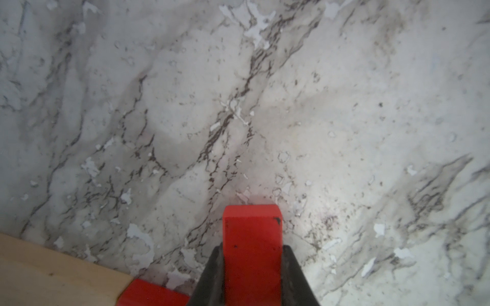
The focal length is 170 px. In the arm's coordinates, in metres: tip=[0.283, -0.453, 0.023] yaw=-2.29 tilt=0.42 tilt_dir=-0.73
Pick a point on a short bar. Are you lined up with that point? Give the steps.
Short bar: at (252, 239)
Going straight down, the gripper lands at: (247, 252)
Error right in the image ≈ 0.002 m
Error up in the image ≈ 0.014 m
Image right, in the arm's axes = (cos(yaw), sin(yaw)) = (cos(-2.29), sin(-2.29)) = (-0.659, -0.752)
Image up, in the arm's axes = (-sin(yaw), cos(yaw)) = (0.752, -0.659)
Move = error right × image right + error up × image up = 0.002 × (-0.659, -0.752) + 0.014 × (0.752, -0.659) = (0.009, -0.011) m
Goal = tip + move = (0.283, -0.453) + (0.009, -0.011) = (0.292, -0.464) m
Distance to move = √(0.009² + (-0.011)²) = 0.014 m
Lined up (within 0.02 m)? 0.014 < 0.02, so yes
